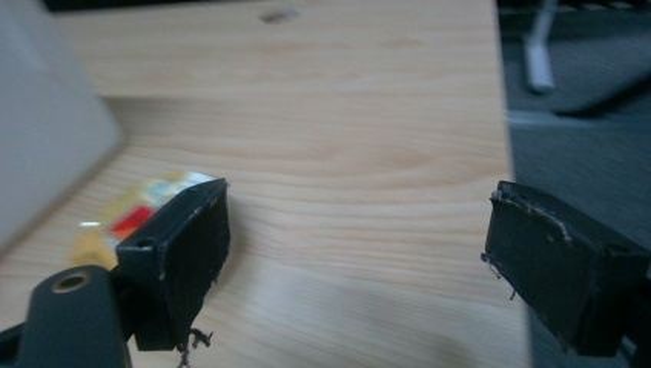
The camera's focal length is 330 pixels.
the spot at [561, 255] vs the spot at [573, 140] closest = spot at [561, 255]
the spot at [459, 138] vs the spot at [636, 184] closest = spot at [459, 138]
the spot at [95, 177] vs the spot at [126, 290] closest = spot at [126, 290]
the spot at [100, 80] z distance from camera (inches) = 13.8
the spot at [95, 177] distance from the spot at [636, 184] (inches) = 48.0
